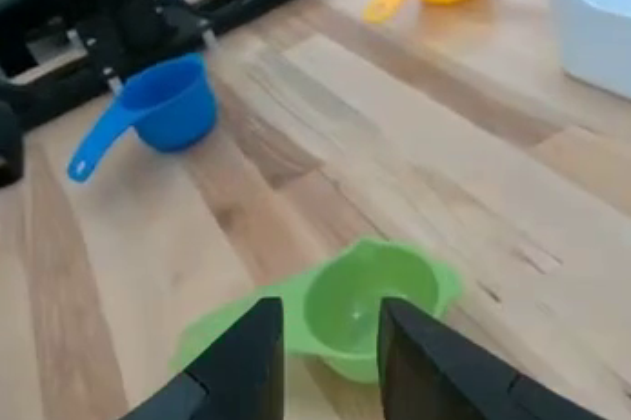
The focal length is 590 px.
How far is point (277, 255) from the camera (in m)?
0.351
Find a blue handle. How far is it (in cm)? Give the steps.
Pixel: (113, 122)
Endpoints: (69, 177), (125, 110)
Size in pixels = √((125 − 69)² + (177 − 110)²) = 87 px
Real size ≈ 6.6 cm
Distance from the camera = focal length × real size / size in pixels = 590 × 6.6 / 87 = 44.8 cm
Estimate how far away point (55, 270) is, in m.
0.410
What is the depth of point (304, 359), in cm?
28.9
